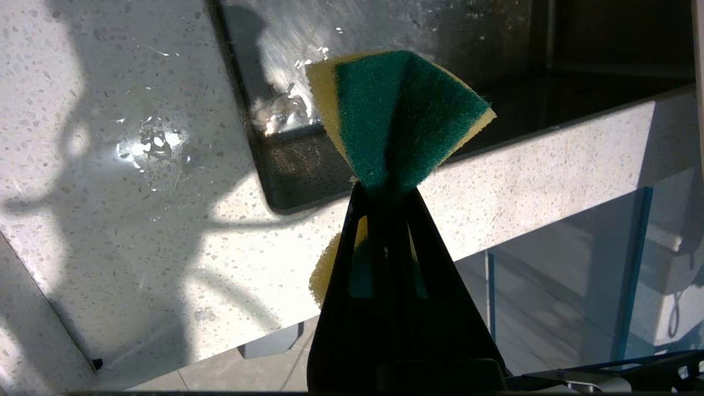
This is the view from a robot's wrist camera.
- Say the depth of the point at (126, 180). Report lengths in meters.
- 0.233 meters
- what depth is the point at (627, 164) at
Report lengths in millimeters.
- 381 millimeters
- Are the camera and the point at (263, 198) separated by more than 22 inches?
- No
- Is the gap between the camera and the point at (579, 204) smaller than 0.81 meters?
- Yes
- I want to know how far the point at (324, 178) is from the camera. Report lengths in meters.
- 0.331 meters
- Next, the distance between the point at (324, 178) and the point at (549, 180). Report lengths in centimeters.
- 22.4 centimeters
